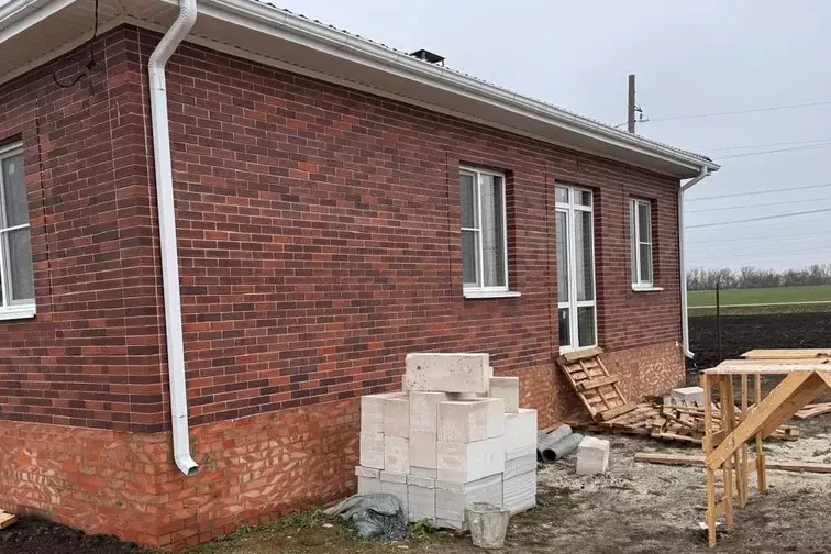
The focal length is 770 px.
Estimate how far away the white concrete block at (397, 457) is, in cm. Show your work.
Edge pixels: (396, 436), (396, 474)
Actual size ≈ 31.1 cm
Apparent size = 474 − 436 = 38 px
Distance from the camera = focal length × actual size ÷ apparent size = 770 × 31.1 ÷ 38 = 630.2 cm
